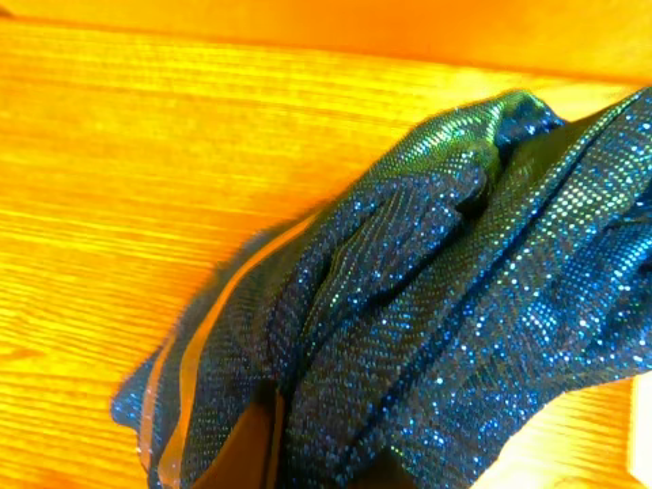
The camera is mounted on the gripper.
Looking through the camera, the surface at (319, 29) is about 31 centimetres away.
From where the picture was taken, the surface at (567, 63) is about 29 centimetres away.
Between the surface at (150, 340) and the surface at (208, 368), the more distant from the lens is the surface at (150, 340).
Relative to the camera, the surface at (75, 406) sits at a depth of 30 centimetres.
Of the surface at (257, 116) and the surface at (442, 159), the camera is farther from the surface at (257, 116).
